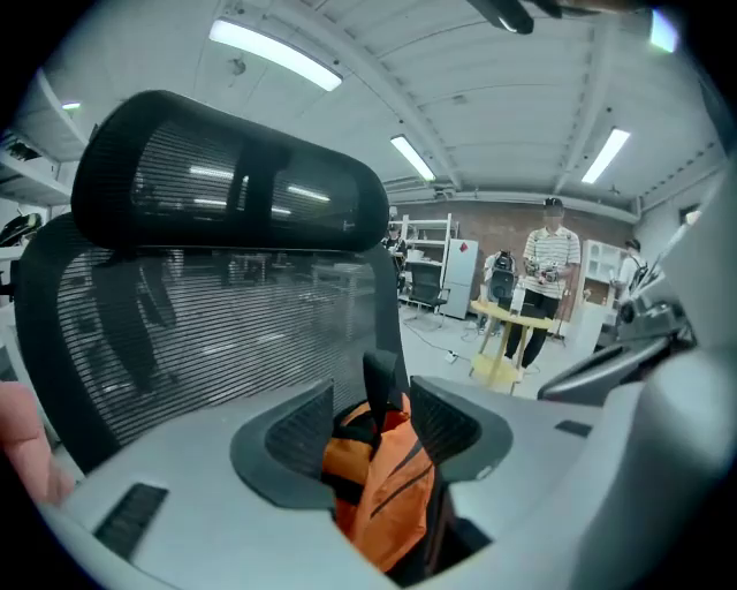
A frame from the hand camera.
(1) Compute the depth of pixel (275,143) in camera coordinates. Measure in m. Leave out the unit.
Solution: 0.16
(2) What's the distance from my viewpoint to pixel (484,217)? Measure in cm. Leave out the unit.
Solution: 312
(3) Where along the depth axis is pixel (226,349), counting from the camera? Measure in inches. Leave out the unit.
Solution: 6
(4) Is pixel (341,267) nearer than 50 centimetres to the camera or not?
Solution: yes
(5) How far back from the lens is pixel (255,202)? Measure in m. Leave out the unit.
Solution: 0.15
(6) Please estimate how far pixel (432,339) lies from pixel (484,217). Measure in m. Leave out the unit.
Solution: 2.86
